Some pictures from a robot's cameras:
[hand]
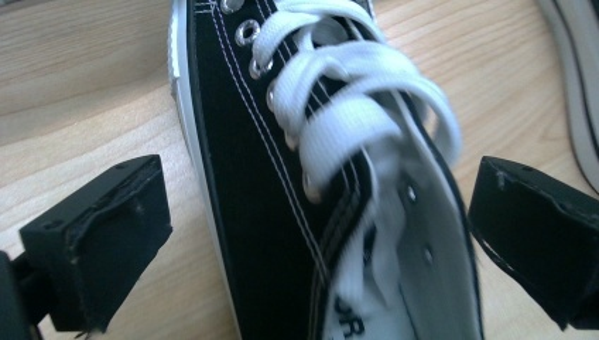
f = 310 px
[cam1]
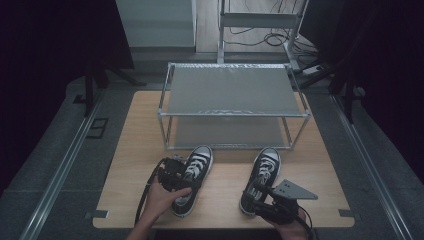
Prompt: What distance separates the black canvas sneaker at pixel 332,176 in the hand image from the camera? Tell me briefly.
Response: Somewhere near 7.2 cm.

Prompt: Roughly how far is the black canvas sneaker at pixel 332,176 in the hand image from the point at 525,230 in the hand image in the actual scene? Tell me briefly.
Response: The distance is about 4.7 cm.

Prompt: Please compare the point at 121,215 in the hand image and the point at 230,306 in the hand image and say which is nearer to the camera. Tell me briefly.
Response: It's the point at 121,215 in the hand image.

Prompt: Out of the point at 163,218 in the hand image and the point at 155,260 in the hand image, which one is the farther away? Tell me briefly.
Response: The point at 155,260 in the hand image, I'd say.

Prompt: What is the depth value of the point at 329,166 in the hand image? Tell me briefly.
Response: The camera is 7.1 cm from the point at 329,166 in the hand image.

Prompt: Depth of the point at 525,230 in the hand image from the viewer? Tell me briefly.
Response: Approximately 7.1 cm.

